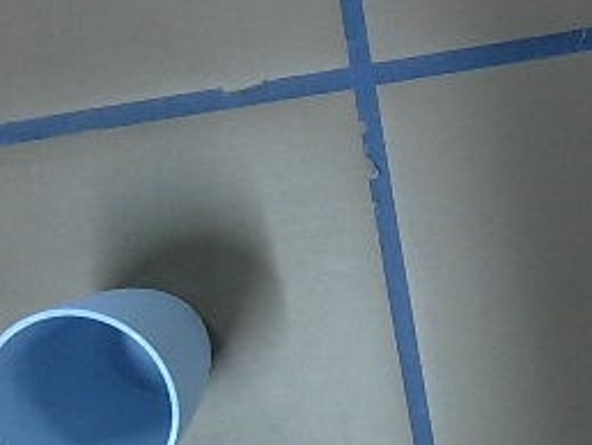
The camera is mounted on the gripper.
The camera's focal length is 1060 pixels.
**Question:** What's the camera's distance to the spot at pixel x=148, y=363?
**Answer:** 52.0 centimetres

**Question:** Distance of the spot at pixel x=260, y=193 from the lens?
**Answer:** 50.0 centimetres

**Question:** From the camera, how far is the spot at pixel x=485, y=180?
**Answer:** 48.3 centimetres

